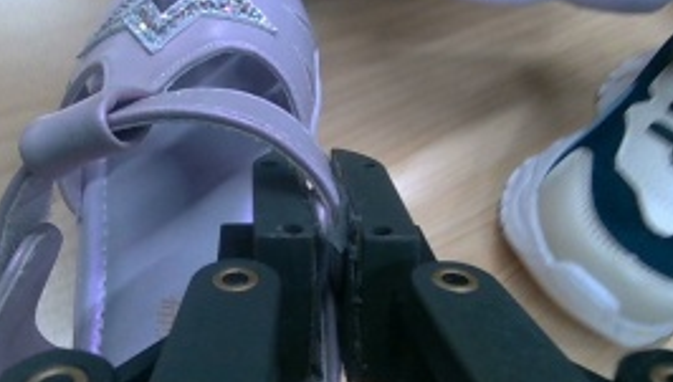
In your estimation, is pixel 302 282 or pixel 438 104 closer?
pixel 302 282

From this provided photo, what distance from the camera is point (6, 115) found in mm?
202

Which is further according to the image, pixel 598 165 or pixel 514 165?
pixel 514 165

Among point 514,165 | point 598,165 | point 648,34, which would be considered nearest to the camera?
point 598,165

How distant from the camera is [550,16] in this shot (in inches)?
14.73

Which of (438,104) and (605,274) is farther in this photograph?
(438,104)

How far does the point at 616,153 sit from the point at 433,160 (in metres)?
0.074

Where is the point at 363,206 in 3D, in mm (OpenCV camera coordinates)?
(4, 3, 93)

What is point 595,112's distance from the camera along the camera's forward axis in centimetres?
33.2

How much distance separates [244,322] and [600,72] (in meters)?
0.350

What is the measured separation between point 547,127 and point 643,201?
0.308 feet

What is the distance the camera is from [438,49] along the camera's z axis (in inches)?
12.44

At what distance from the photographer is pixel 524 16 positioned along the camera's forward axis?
364 millimetres

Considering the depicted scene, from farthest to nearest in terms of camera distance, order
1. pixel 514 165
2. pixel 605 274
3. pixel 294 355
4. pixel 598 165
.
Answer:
pixel 514 165, pixel 598 165, pixel 605 274, pixel 294 355

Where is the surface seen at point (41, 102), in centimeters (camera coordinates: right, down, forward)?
(-11.9, -3.6, 21.0)

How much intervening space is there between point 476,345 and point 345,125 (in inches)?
7.94

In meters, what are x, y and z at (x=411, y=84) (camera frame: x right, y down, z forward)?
(0.038, -0.055, 0.292)

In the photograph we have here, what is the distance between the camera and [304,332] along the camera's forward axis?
8.3cm

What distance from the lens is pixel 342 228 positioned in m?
0.093

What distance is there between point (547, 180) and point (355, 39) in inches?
4.85

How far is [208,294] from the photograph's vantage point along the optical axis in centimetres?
7.0

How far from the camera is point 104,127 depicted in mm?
87
